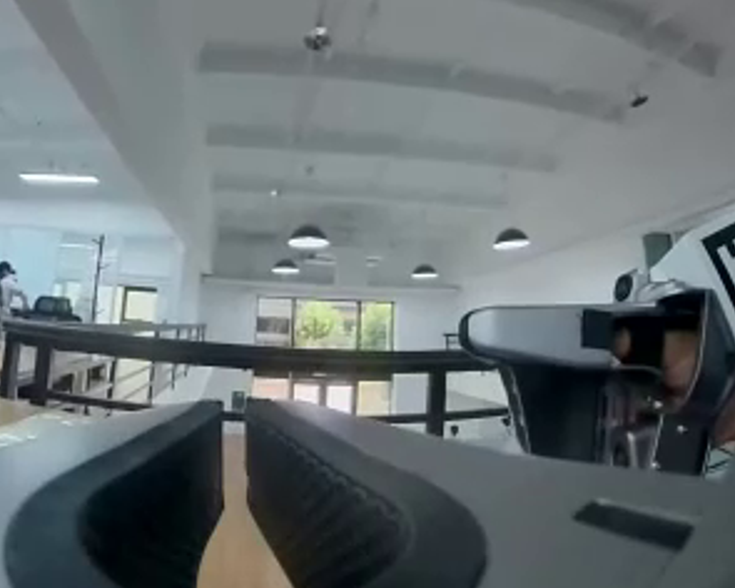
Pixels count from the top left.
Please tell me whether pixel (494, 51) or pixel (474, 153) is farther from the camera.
pixel (474, 153)
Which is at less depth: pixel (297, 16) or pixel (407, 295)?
pixel (297, 16)
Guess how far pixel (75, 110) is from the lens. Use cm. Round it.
356 cm
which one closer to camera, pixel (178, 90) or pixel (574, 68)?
pixel (178, 90)
